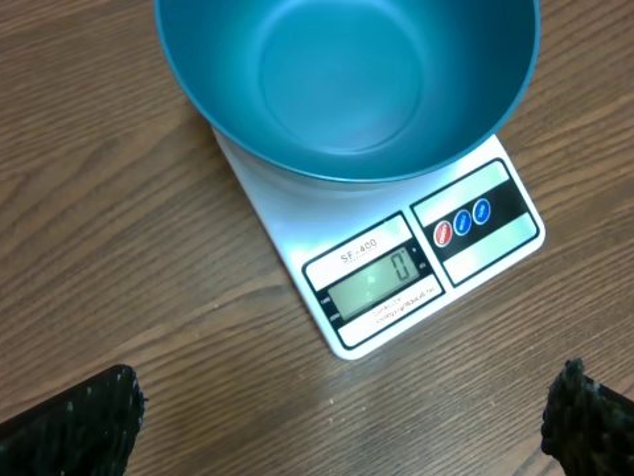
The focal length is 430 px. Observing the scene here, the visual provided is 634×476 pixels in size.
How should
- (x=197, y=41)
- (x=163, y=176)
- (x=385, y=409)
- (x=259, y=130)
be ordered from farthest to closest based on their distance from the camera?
(x=163, y=176) → (x=385, y=409) → (x=259, y=130) → (x=197, y=41)

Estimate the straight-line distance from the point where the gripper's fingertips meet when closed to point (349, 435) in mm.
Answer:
171

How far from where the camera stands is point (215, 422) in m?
0.246

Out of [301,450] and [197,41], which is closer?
[197,41]

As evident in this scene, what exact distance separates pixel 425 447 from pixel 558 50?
28.6 centimetres

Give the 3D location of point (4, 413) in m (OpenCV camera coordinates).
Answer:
(-0.169, 0.095, 0.245)

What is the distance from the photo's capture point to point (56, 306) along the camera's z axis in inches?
10.06

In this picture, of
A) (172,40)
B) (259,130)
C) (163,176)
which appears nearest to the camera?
(172,40)

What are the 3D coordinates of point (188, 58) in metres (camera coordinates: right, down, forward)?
(-0.056, -0.078, 0.192)

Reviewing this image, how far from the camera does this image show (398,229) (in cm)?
24.7

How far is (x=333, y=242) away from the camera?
0.244 meters

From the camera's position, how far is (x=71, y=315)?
255 mm

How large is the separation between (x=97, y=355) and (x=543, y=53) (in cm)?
35.2

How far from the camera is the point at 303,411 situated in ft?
0.813

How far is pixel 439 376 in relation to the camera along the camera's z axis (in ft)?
0.829

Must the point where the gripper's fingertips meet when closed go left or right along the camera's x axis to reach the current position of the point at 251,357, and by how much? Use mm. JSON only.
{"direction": "left", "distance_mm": 44}

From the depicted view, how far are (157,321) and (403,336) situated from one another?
14.4cm

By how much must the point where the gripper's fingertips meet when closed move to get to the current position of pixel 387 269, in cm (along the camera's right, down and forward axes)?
(3.4, -1.6, 15.0)

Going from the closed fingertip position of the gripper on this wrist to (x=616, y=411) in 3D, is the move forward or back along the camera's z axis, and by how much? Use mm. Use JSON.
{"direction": "back", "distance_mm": 24}

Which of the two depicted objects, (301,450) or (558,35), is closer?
(301,450)

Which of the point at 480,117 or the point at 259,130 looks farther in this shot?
the point at 259,130

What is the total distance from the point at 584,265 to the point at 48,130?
0.350m

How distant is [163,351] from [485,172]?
0.713 ft

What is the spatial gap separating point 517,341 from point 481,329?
0.024 metres

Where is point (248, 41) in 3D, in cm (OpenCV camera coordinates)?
(-3.7, -10.7, 23.8)

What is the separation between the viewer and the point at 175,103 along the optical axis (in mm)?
280

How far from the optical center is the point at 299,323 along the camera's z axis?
0.257 metres
